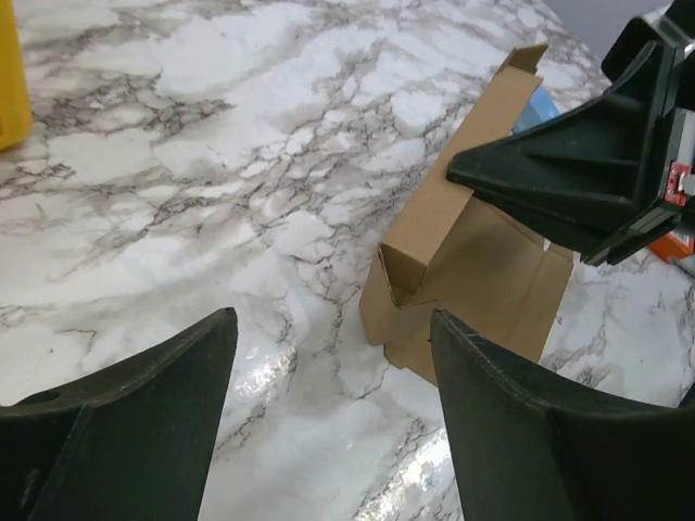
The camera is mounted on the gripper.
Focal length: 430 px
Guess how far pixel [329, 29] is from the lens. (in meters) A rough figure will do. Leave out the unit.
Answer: 0.41
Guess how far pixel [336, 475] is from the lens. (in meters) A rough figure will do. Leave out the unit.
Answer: 0.22
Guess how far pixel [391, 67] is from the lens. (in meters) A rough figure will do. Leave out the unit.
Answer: 0.41
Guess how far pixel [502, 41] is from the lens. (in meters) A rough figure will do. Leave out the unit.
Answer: 0.52
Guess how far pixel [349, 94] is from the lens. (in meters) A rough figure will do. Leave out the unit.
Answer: 0.37
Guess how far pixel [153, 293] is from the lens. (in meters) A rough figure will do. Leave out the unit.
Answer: 0.24
